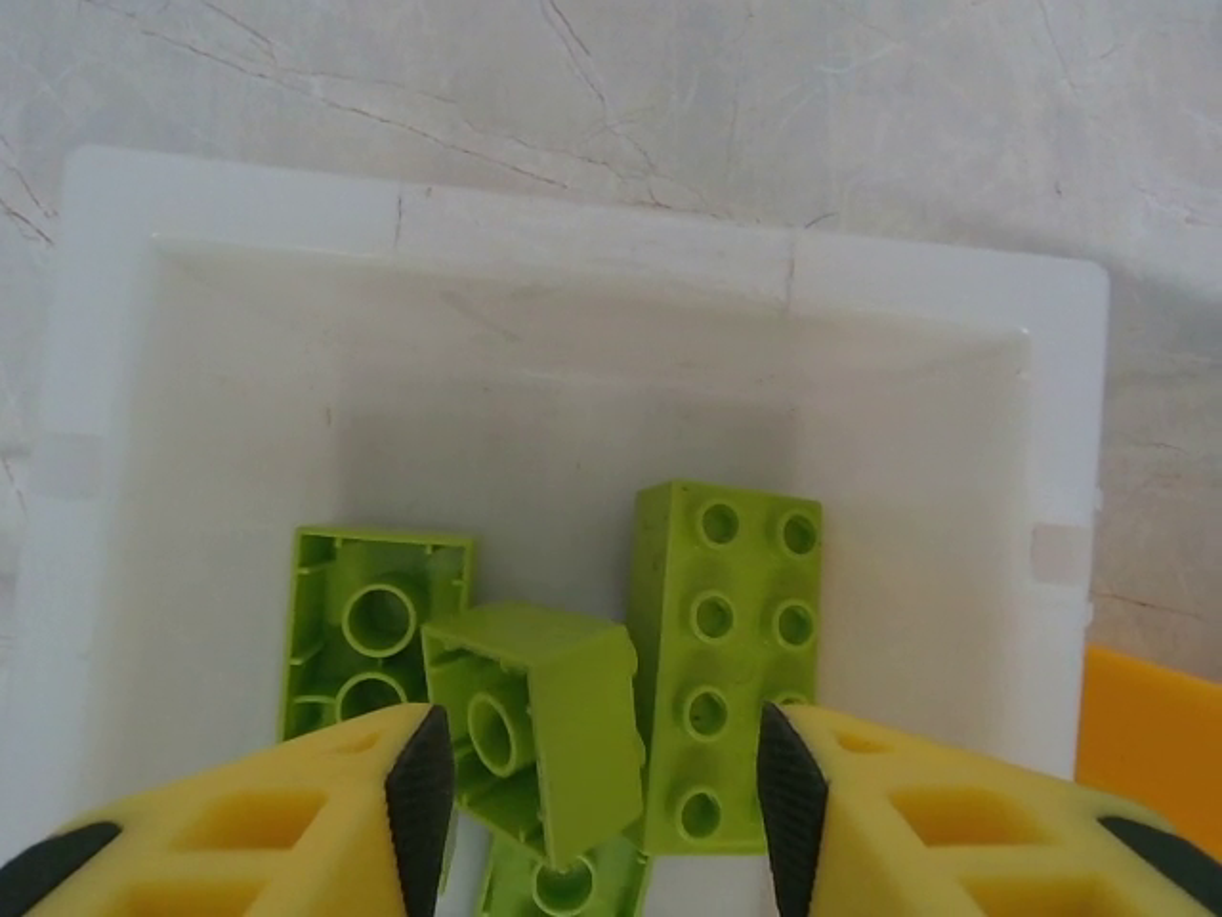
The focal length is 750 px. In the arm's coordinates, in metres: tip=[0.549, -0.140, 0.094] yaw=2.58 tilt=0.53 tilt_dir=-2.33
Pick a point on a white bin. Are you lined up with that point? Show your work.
White bin: pixel (575, 249)
Going straight down, the gripper lands at: (588, 697)
Gap right in the image ≈ -0.003 m
Gap up in the image ≈ 0.059 m
Image right, in the arm's axes = (cos(yaw), sin(yaw)) = (cos(2.58), sin(2.58)) = (-0.846, 0.533)
Image up, in the arm's axes = (-sin(yaw), cos(yaw)) = (-0.533, -0.846)
Move = gap right · image right + gap up · image up = -0.003 · (-0.846, 0.533) + 0.059 · (-0.533, -0.846) = (-0.029, -0.052) m
Goal = tip + move = (0.549, -0.140) + (-0.029, -0.052) = (0.520, -0.192) m
Length of the move = √((-0.029)² + (-0.052)²) = 0.060 m
Lined up (within 0.02 m)? 0.060 ≥ 0.02, so no
